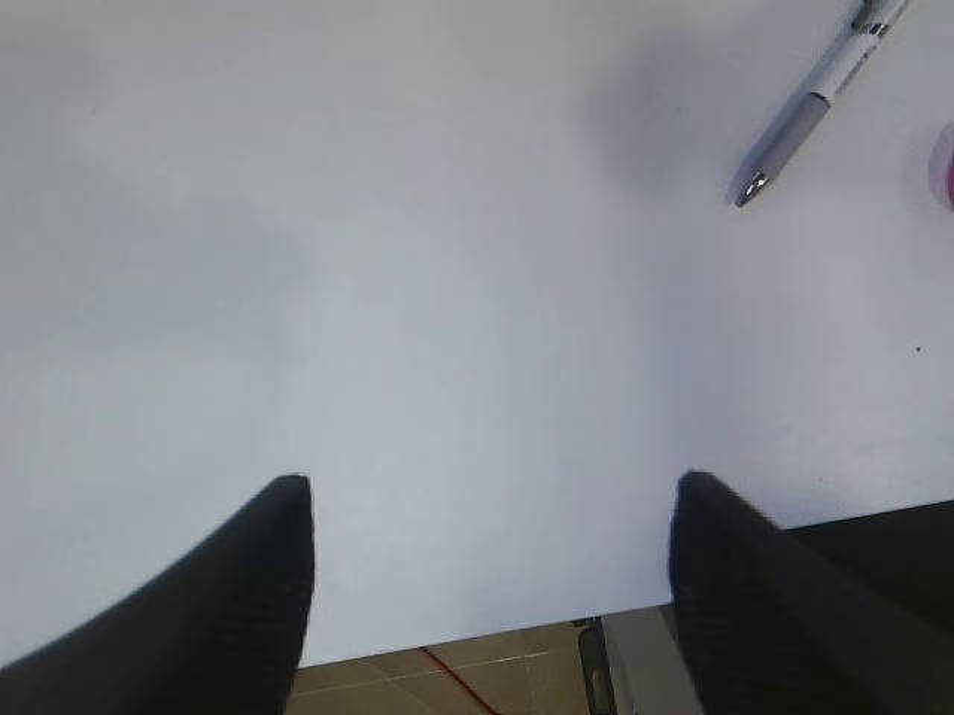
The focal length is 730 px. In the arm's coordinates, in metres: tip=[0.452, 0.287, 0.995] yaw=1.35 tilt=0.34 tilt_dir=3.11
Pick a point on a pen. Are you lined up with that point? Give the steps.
Pen: at (799, 127)
Spot straight below the gripper: (515, 385)
Gap right in the picture ≈ 0.121 m
Gap up in the picture ≈ 0.115 m
Picture right, in the arm's axes = (cos(yaw), sin(yaw)) = (cos(1.35), sin(1.35)) = (0.219, 0.976)
Picture up, in the arm's axes = (-sin(yaw), cos(yaw)) = (-0.976, 0.219)
Move = gap right × picture right + gap up × picture up = 0.121 × (0.219, 0.976) + 0.115 × (-0.976, 0.219) = (-0.086, 0.143) m
New position = tip + move = (0.452, 0.287) + (-0.086, 0.143) = (0.366, 0.430) m
Length of the move = √((-0.086)² + 0.143²) = 0.167 m
Lined up (within 0.02 m)? 0.167 ≥ 0.02, so no
